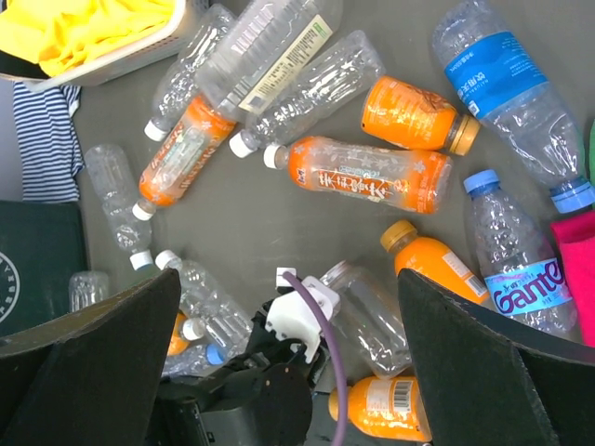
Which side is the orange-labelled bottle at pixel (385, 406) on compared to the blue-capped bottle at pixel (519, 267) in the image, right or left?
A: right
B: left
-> B
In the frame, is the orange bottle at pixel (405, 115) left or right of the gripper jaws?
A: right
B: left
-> A
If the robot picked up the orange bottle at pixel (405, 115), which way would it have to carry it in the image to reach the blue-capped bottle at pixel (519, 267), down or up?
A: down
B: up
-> A
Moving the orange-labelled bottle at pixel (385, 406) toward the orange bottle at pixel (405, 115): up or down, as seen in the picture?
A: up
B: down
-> A
